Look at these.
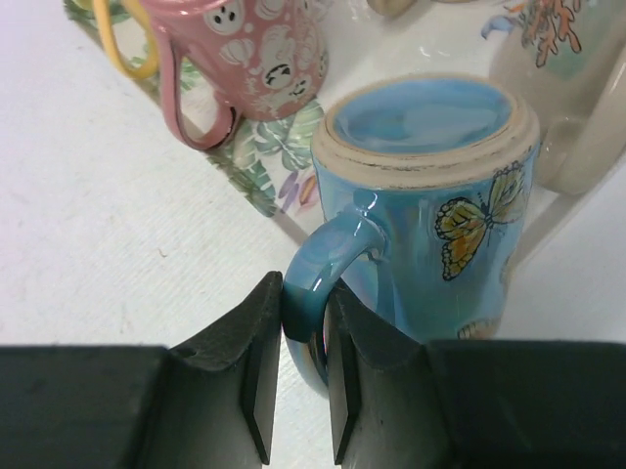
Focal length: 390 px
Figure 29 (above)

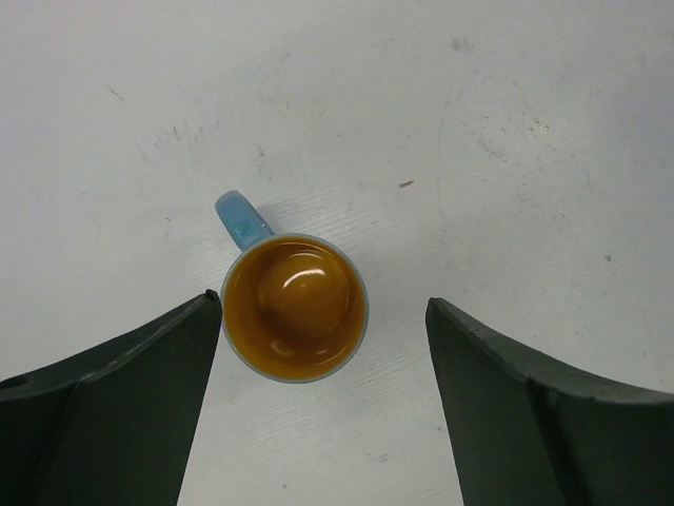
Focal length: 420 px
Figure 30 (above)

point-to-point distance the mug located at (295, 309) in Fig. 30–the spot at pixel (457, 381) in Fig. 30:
6.3 in.
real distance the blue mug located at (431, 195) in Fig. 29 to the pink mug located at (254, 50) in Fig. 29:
5.5 in.
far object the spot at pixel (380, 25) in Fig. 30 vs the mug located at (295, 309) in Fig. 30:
The spot at pixel (380, 25) in Fig. 30.
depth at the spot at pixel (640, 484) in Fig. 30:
1.9 in.
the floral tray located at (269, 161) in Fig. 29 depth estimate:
11.0 in.
